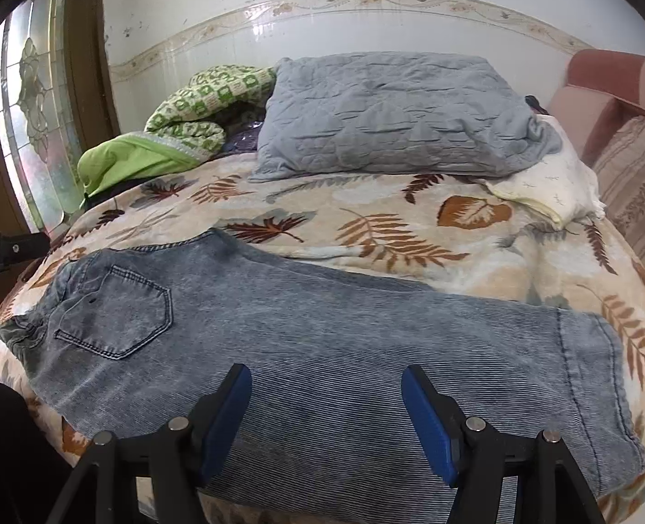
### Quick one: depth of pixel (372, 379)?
15.9 centimeters.

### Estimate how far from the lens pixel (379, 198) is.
43.3 centimeters.

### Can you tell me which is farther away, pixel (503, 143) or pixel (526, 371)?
Pixel (503, 143).

